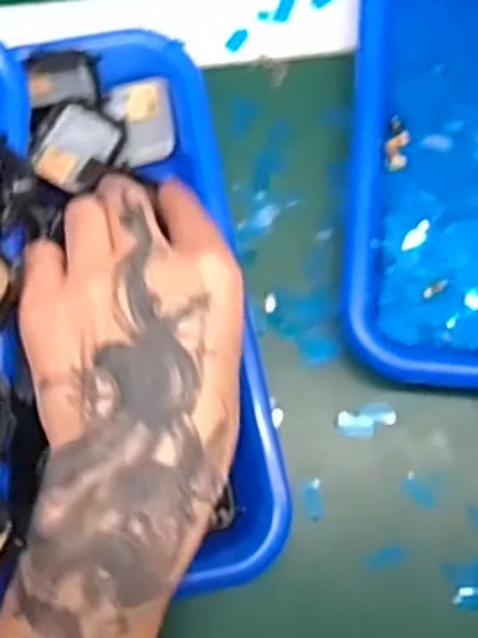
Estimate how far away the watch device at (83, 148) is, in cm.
41.1
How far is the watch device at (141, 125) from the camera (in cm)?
41.2
